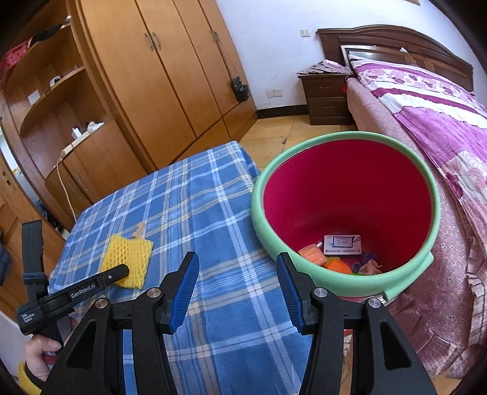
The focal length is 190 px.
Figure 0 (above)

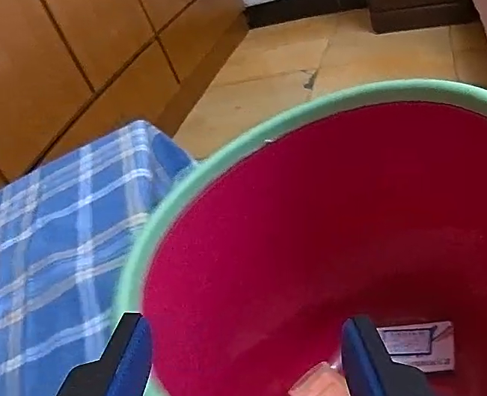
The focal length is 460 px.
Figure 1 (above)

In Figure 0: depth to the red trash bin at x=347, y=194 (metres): 0.320
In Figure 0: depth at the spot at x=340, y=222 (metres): 0.377
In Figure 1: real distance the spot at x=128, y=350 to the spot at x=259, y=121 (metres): 1.461
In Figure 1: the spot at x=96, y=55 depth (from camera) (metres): 1.267
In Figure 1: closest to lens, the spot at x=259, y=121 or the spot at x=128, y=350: spot at x=128, y=350
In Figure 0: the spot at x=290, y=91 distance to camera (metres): 1.745
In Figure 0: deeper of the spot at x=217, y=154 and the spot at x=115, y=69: spot at x=115, y=69
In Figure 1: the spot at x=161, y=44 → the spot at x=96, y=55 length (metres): 0.352
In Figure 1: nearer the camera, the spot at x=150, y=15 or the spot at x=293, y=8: spot at x=150, y=15
